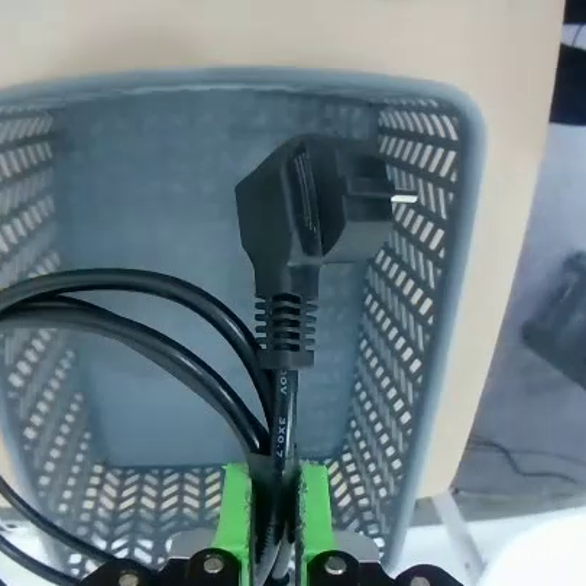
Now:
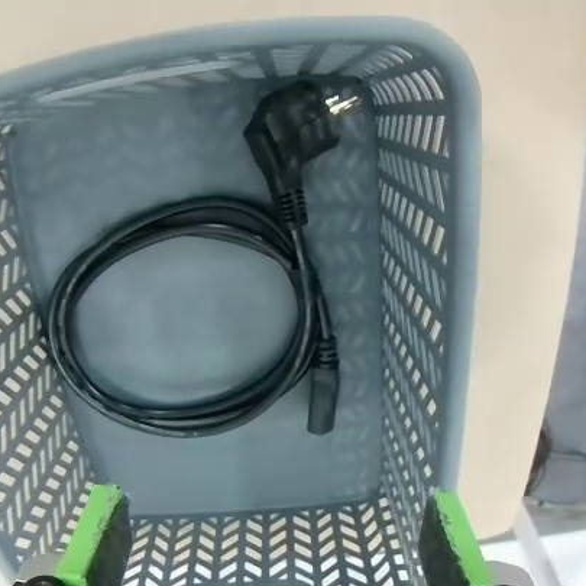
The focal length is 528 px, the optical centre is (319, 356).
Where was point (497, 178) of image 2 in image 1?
hidden
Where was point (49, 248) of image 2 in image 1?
[83, 218]
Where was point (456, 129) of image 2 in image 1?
[465, 165]
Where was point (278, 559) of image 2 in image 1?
hidden
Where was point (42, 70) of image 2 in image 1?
[173, 73]
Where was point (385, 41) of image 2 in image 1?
[427, 97]
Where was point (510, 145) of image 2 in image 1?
hidden
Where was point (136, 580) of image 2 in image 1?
[129, 523]
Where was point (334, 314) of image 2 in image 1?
[325, 292]
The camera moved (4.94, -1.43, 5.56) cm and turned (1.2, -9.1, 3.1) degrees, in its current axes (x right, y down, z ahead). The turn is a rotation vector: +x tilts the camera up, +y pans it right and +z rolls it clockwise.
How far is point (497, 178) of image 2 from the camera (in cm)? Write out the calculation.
Match in image 1: hidden, so can't triangulate
Depth ≈ 26.7 cm
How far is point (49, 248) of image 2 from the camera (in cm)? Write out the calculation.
Match in image 1: (83, 218)
Lens distortion: too large to triangulate
Depth ≈ 26.8 cm
